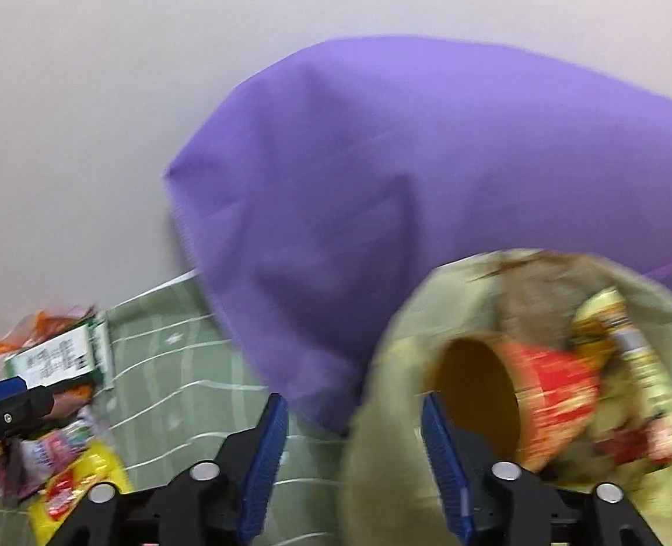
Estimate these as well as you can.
1. What distance is there between the large purple bag seen at x=470, y=195 and the spot at x=228, y=22?
approximately 28.4 cm
2. Does the camera see the spot at x=98, y=414 from a shorter distance than the large purple bag seen at x=470, y=195?
no
3. Please tell me the depth of the yellow snack wrapper seen at x=73, y=481 as seen from the camera.
approximately 23.5 cm
4. Which of the spot at x=480, y=262 or the spot at x=291, y=213 is the shorter distance from the camera?
the spot at x=480, y=262
5. How far does the yellow snack wrapper seen at x=73, y=481 sit from the spot at x=480, y=262?
approximately 40.1 cm
6. How far off is the spot at x=228, y=22 from whoever took this picture?
approximately 28.4 cm
7. What's the z-distance of the spot at x=303, y=52 from the camera?
approximately 28.9 cm
